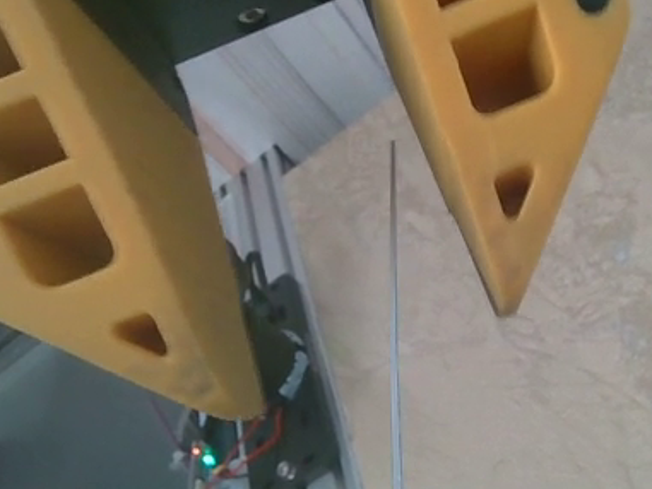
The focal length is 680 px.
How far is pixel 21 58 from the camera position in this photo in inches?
3.16

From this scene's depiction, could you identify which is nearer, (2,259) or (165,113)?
(2,259)

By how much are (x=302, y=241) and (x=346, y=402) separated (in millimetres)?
194

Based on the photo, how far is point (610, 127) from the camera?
1.528ft

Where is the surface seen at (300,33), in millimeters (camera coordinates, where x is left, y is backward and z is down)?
(24, -697, -211)

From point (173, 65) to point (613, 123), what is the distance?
15.94 inches

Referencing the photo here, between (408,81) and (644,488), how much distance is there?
0.970 feet

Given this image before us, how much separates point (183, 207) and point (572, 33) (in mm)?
57

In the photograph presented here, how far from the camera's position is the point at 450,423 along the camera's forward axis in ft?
1.33

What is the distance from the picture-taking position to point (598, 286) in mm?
395

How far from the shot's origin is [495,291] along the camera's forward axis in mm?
81

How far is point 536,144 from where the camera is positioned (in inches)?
3.05

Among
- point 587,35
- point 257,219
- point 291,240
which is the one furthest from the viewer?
point 257,219

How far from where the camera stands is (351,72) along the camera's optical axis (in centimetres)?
72.9

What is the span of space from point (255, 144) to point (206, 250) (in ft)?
2.21

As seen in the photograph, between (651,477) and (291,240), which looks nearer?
(651,477)

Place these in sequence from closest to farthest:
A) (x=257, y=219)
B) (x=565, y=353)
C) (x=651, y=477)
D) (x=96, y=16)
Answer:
(x=96, y=16)
(x=651, y=477)
(x=565, y=353)
(x=257, y=219)

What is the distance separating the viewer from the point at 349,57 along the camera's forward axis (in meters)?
0.72

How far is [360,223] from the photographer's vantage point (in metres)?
0.58

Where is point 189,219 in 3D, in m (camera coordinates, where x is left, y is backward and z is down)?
(0.019, -0.099, -0.003)

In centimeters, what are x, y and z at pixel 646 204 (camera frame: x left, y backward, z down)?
(-20.1, -40.7, -2.6)

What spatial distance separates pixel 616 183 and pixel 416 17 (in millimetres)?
400

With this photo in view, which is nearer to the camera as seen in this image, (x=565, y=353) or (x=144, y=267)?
(x=144, y=267)
